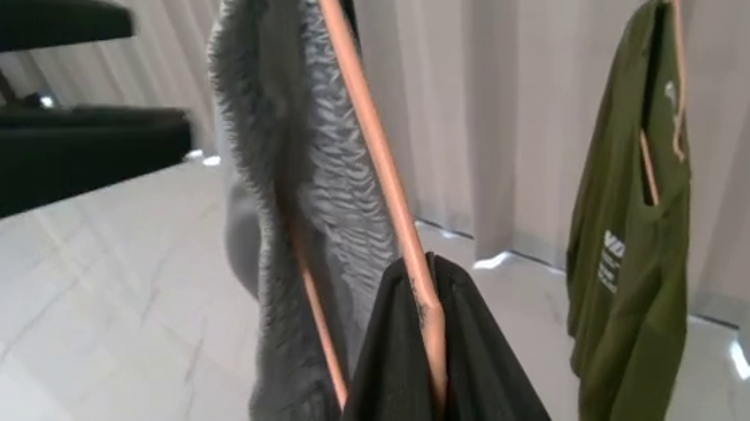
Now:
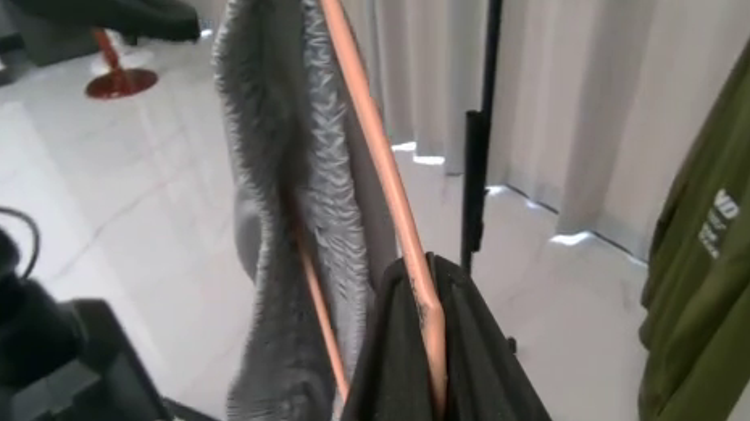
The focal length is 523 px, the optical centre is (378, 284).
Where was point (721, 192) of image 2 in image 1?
[608, 233]
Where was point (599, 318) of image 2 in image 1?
[534, 335]
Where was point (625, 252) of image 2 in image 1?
[544, 264]
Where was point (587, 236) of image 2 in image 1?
[506, 256]
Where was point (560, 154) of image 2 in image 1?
[465, 182]
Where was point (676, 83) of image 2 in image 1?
[554, 103]
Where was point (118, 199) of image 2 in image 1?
[25, 308]
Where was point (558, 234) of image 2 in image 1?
[479, 260]
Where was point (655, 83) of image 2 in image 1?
[536, 105]
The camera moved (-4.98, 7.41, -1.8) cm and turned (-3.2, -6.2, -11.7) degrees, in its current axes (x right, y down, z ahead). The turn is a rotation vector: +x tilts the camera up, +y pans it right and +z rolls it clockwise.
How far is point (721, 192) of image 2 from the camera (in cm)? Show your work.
Match in image 1: (608, 233)
Lens distortion: small
Without the rotation = (608, 233) rotated by (3.2, 6.2, 11.7) degrees = (689, 257)
Disparity in y = 257 − 192 = 65 px
Pixels from centre = 257 − 284 = -27 px
Depth = (focal length × move down − pixels from centre × move ahead) ÷ disparity = (523 × 7.41 − (-27) × (-1.8)) ÷ 65 = (3875.43 − 48.6) ÷ 65 = 3826.83 ÷ 65 = 58.9 cm
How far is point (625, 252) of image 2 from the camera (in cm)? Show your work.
Match in image 1: (544, 264)
Lens distortion: small
Without the rotation = (544, 264) rotated by (3.2, 6.2, 11.7) degrees = (612, 275)
Disparity in y = 275 − 252 = 23 px
Pixels from centre = 275 − 284 = -9 px
Depth = (focal length × move down − pixels from centre × move ahead) ÷ disparity = (523 × 7.41 − (-9) × (-1.8)) ÷ 23 = (3875.43 − 16.2) ÷ 23 = 3859.23 ÷ 23 = 167.8 cm
